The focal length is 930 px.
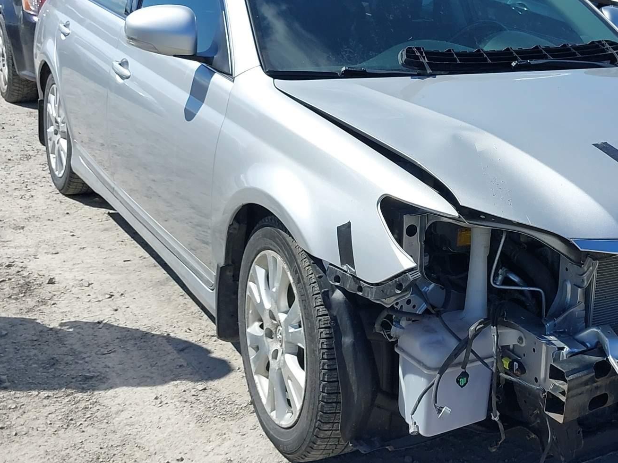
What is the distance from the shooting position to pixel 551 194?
2487mm

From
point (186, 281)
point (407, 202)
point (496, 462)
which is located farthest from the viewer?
point (186, 281)

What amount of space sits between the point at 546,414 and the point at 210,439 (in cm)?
133

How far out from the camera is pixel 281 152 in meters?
3.01

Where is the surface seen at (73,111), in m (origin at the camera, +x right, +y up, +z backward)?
(-1.26, 0.66, -5.20)

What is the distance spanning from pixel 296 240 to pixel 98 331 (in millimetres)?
1640

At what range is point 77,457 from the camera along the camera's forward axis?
3.32m

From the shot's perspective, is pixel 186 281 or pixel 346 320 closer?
pixel 346 320

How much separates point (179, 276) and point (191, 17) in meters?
1.11

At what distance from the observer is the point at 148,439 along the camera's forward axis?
3415 millimetres

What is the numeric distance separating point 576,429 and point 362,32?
1702 millimetres

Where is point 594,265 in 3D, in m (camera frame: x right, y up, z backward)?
(0.79, -0.10, -2.53)

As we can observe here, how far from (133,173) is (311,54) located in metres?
1.33

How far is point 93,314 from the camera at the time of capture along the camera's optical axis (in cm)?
442

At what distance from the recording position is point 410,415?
8.74 ft

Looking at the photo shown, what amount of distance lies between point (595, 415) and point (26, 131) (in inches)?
236

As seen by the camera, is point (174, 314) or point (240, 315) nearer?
point (240, 315)

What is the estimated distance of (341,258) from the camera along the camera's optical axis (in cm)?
272

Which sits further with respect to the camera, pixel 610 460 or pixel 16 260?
pixel 16 260

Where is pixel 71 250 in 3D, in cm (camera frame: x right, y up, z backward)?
(-125, -9, -519)

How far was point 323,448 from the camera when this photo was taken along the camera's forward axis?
9.72ft

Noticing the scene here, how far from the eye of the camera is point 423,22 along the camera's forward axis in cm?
365

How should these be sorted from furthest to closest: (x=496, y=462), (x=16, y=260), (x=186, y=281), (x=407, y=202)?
(x=16, y=260), (x=186, y=281), (x=496, y=462), (x=407, y=202)
